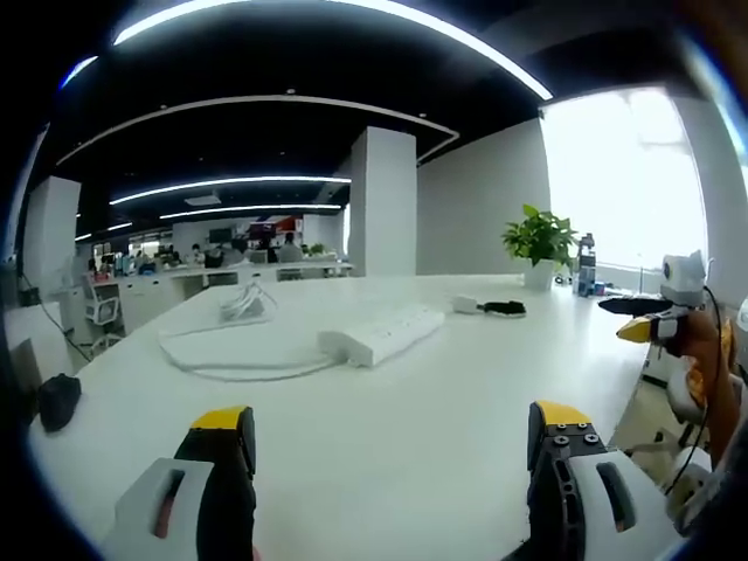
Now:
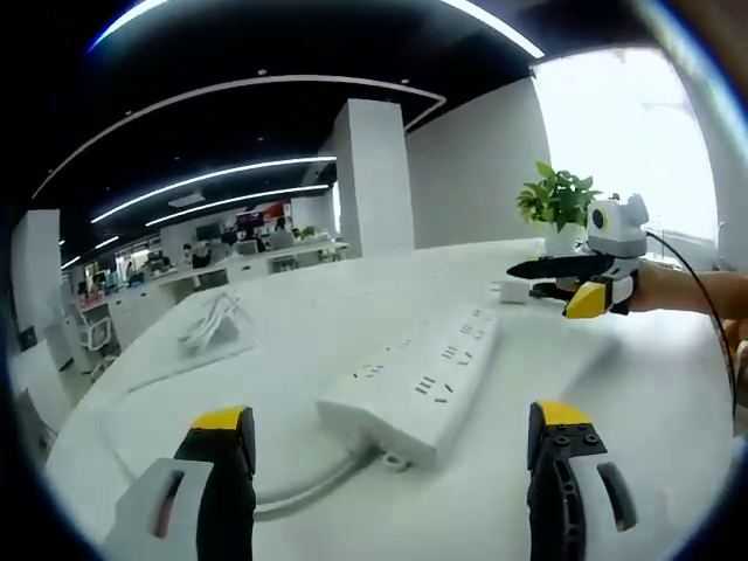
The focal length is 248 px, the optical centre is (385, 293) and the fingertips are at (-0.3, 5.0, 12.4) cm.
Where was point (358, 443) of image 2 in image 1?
[337, 354]
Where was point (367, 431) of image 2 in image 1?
[342, 348]
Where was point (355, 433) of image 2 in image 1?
[334, 349]
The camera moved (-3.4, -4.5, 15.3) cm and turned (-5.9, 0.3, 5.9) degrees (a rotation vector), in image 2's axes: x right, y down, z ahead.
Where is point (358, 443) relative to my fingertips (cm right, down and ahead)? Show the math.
In image 1: (337, 354)
Lens distortion: too large to triangulate
Depth by eye ≈ 13.2 cm
Right of the camera ≈ -1.7 cm
Down from the camera ≈ 9.3 cm
Offset = (right, down, depth) - fingertips = (-1.7, 9.3, 13.2) - (-0.3, 5.0, 12.4) = (-1.4, 4.3, 0.8) cm
Is that point where the fingertips would close? no
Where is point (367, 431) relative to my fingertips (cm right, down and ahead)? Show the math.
In image 1: (342, 348)
Lens distortion: too large to triangulate
Depth by eye ≈ 13.2 cm
Right of the camera ≈ -1.1 cm
Down from the camera ≈ 8.3 cm
Offset = (right, down, depth) - fingertips = (-1.1, 8.3, 13.2) - (-0.3, 5.0, 12.4) = (-0.8, 3.3, 0.8) cm
Is that point where the fingertips would close? no
